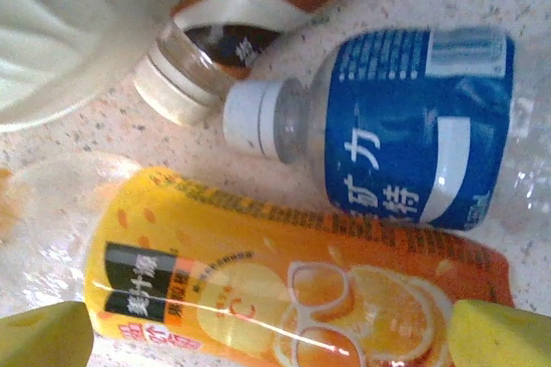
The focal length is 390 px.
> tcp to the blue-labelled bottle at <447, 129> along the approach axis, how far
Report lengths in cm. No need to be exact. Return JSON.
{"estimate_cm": 3}
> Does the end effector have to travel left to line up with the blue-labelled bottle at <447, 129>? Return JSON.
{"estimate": false}
